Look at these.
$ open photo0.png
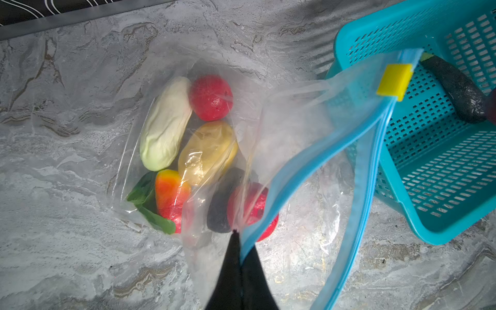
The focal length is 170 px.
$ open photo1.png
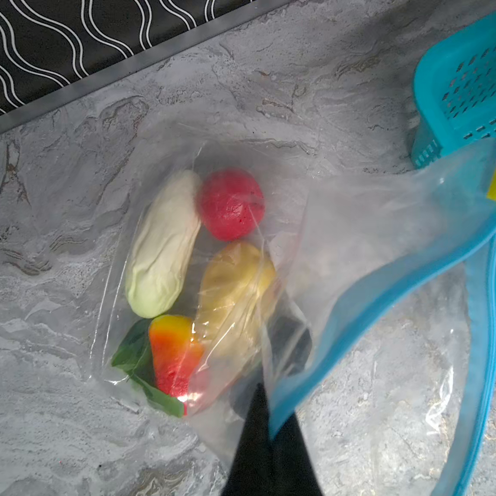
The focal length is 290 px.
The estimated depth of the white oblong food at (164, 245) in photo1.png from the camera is 9.7 inches.
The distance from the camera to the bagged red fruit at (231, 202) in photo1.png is 9.8 inches.
